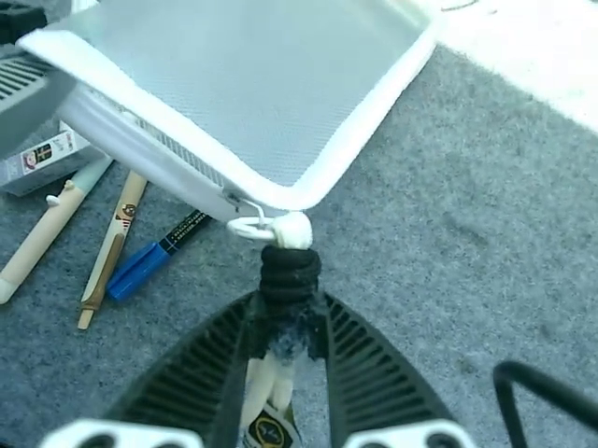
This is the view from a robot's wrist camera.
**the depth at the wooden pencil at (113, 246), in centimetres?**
24.3

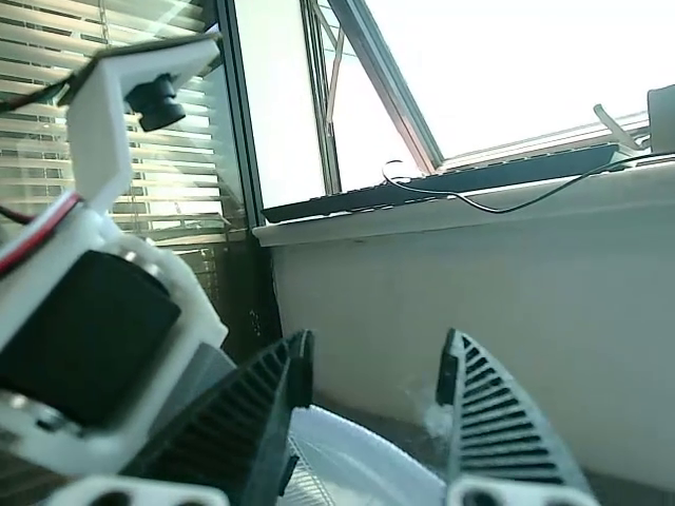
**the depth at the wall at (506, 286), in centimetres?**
48.8

